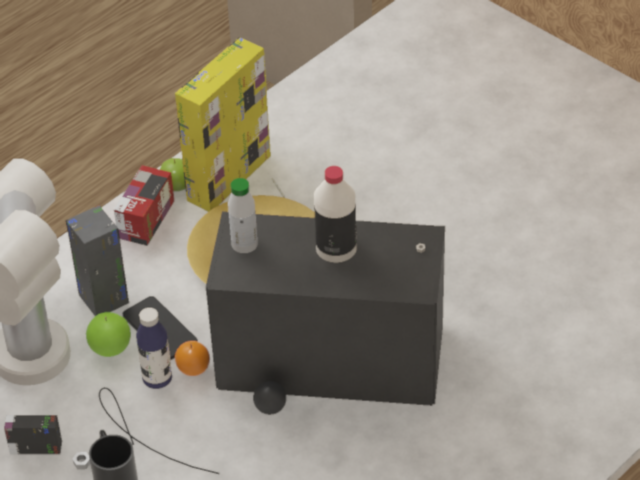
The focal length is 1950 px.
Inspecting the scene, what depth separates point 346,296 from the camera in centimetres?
313.7

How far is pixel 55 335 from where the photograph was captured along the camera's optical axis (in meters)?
3.39

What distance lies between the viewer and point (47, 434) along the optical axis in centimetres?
321.4

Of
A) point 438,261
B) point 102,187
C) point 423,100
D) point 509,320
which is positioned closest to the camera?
point 438,261

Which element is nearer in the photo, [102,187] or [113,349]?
[113,349]

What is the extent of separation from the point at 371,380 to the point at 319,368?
9.0 cm

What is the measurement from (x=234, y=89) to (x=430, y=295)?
0.62 metres

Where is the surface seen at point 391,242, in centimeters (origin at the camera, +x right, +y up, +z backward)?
(11.8, -0.4, -321.8)

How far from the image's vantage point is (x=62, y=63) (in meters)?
5.26

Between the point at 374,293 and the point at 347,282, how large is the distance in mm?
50

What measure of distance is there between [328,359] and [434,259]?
247mm

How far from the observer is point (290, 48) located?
5.02 metres

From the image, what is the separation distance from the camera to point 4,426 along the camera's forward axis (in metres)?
3.21

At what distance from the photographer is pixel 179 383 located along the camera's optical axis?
335.2cm

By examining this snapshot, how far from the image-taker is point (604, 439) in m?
3.24

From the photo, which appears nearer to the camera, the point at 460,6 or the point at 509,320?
the point at 509,320

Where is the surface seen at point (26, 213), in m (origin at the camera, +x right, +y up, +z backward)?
(-0.483, 0.044, -3.211)

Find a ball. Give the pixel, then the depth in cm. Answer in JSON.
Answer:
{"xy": [269, 397], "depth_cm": 325.9}
